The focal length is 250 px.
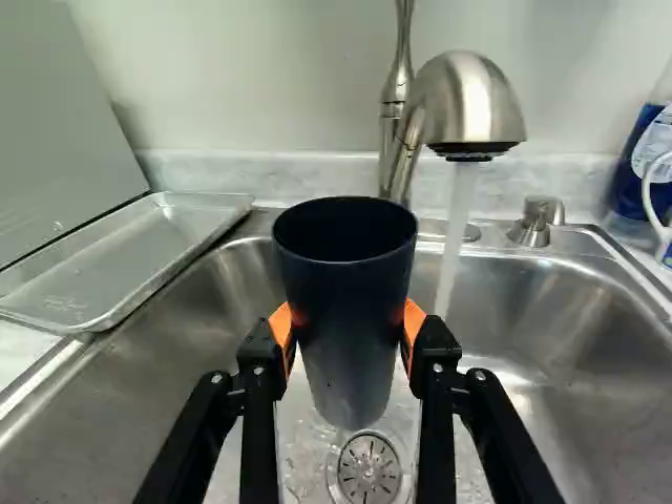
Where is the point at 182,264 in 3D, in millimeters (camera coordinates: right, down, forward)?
(-208, 0, 320)

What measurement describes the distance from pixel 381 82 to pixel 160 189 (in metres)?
0.491

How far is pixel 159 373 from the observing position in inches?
11.90

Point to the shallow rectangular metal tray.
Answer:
(126, 261)

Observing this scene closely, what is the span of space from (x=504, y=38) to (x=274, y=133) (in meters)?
0.369

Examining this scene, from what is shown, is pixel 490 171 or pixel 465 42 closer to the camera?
pixel 465 42

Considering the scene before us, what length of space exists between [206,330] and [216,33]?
0.456m

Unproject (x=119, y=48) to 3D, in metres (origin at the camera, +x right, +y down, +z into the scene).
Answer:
(-0.395, -0.375, 0.420)

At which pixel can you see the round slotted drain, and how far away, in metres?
[371,469], 0.345 metres

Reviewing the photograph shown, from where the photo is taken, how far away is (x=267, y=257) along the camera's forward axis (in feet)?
1.352

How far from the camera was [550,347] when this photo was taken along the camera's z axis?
349mm

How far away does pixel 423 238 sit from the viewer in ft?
1.221

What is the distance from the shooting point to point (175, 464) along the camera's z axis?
0.282 feet

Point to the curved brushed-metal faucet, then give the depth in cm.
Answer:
[466,99], 12.9 cm

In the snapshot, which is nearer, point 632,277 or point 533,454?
point 533,454

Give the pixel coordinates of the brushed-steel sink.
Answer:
(588, 315)

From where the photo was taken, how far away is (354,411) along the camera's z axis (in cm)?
16.8

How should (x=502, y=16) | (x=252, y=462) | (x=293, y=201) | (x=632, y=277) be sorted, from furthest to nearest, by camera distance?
1. (x=293, y=201)
2. (x=502, y=16)
3. (x=632, y=277)
4. (x=252, y=462)

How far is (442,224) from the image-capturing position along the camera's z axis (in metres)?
0.403

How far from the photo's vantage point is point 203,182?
51.1 centimetres

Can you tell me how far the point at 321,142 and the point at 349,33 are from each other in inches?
6.08
